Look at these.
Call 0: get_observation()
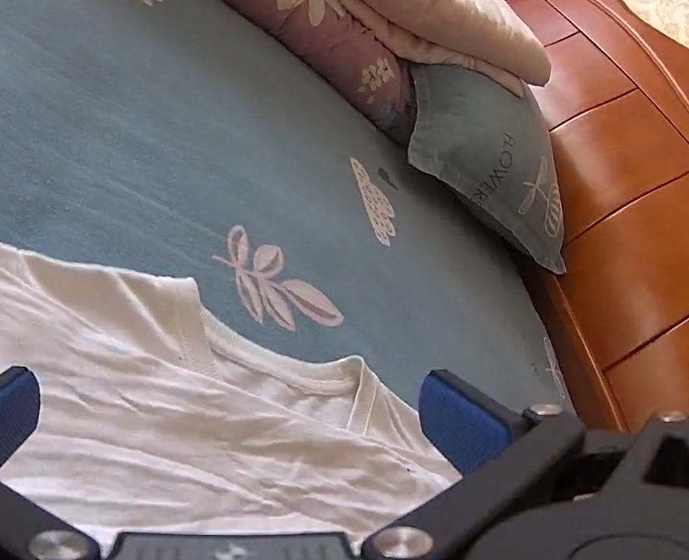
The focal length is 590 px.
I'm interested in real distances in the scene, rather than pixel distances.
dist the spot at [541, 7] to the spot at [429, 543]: 1656 mm
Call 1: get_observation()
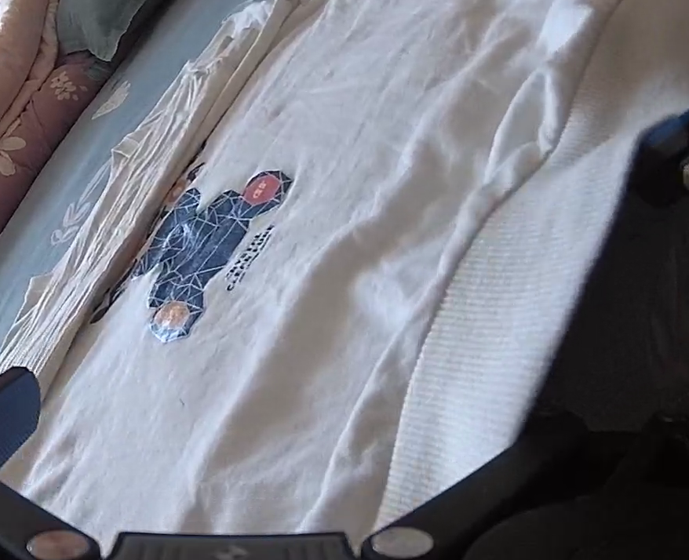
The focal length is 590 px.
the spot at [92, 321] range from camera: 363 mm
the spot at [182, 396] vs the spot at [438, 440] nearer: the spot at [438, 440]
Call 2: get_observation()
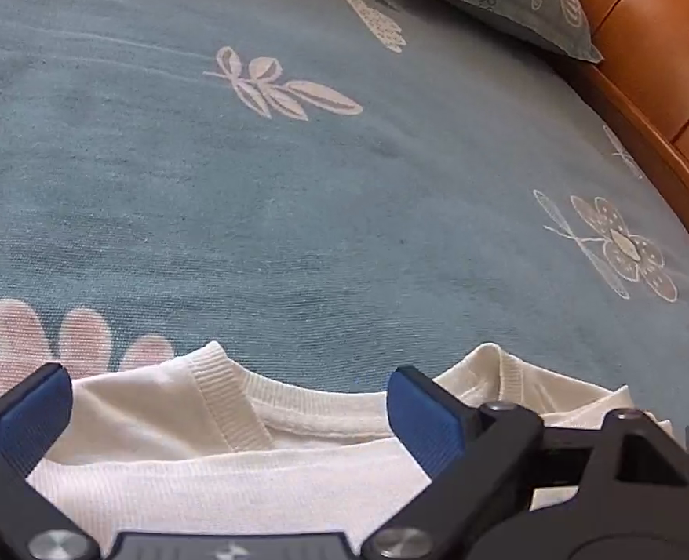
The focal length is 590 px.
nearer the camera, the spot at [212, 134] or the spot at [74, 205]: the spot at [74, 205]
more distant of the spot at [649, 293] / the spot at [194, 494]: the spot at [649, 293]
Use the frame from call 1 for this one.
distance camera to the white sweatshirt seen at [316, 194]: 264 mm
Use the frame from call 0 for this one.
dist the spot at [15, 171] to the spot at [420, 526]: 281 mm
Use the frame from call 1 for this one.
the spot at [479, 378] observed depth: 119 mm
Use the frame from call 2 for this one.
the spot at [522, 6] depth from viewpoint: 825 mm
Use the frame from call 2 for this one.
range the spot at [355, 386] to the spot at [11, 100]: 217 mm
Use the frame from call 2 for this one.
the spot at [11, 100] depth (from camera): 247 mm
